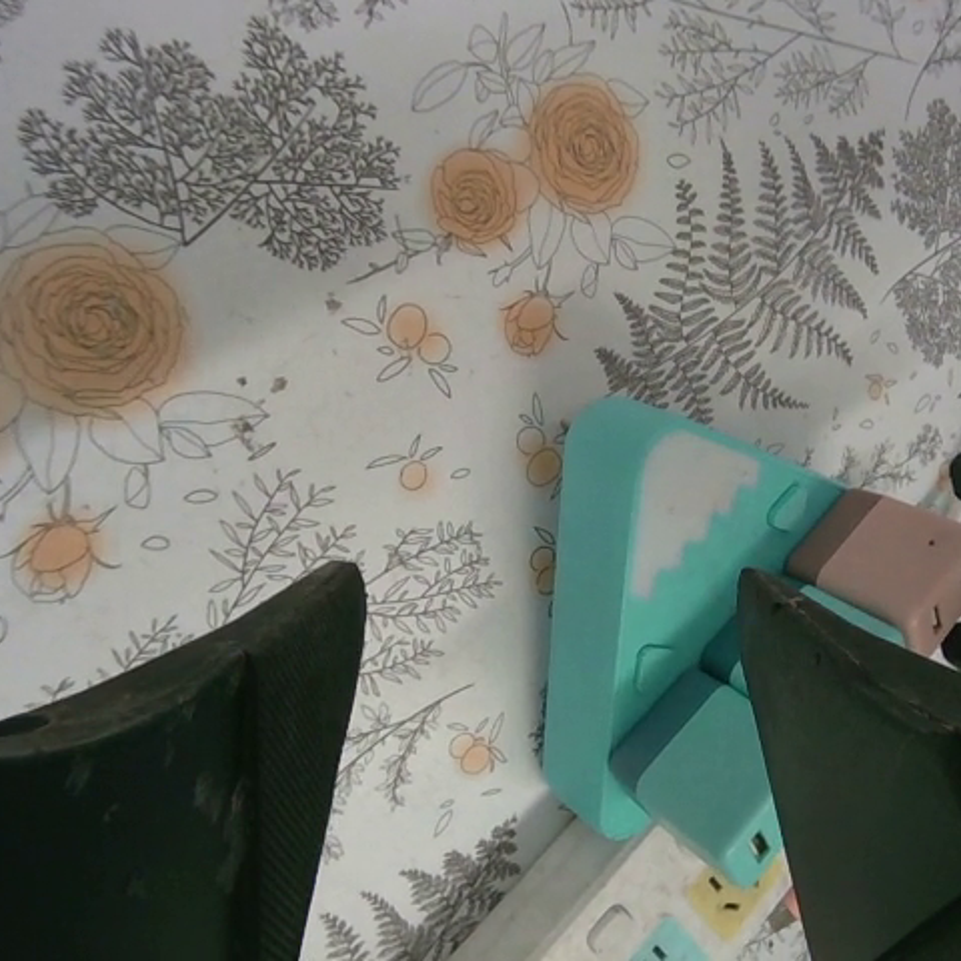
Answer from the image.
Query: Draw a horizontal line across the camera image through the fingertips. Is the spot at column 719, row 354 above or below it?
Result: Above
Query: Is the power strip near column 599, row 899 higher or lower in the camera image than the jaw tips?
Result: Lower
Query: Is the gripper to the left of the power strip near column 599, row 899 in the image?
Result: Yes
